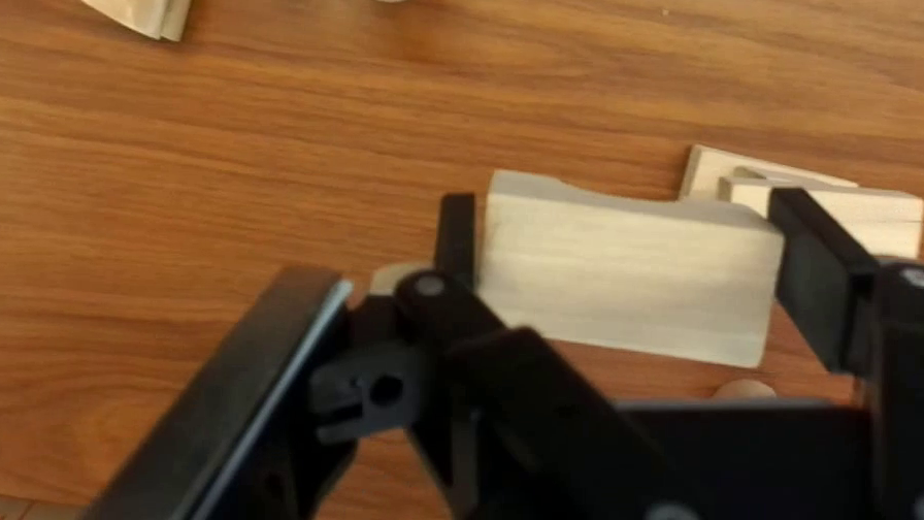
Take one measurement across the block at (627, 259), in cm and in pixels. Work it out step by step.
Physical size ≈ 3.1 cm
Endpoints: (614, 348), (636, 199)
Apparent size = sqrt((636 - 614)^2 + (348 - 199)^2) = 151 px
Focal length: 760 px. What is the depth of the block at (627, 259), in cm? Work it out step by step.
Depth = focal length * physical size / apparent size = 760 * 3.1 / 151 = 15.6 cm
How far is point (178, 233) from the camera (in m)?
0.309
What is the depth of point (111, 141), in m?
0.306
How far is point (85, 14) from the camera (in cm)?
30.0
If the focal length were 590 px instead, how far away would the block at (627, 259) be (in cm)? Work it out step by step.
Depth = focal length * physical size / apparent size = 590 * 3.1 / 151 = 12.1 cm
